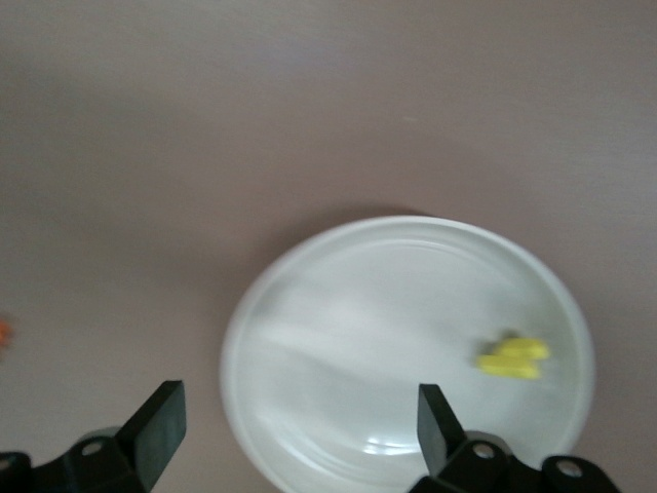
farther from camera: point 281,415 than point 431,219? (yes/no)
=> Yes
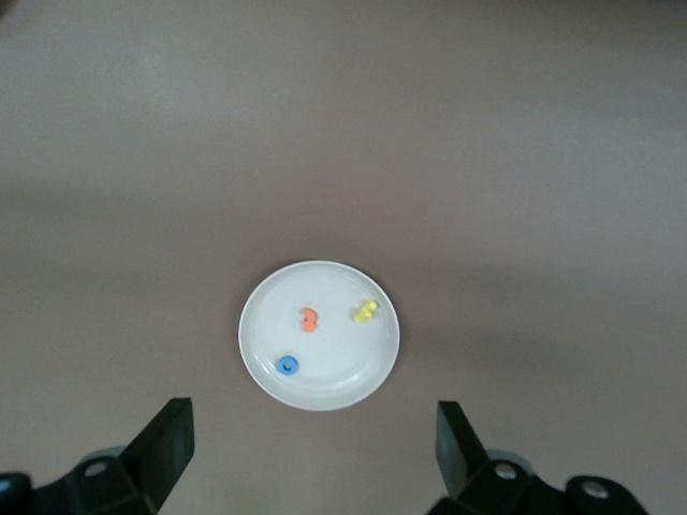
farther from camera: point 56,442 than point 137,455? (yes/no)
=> Yes
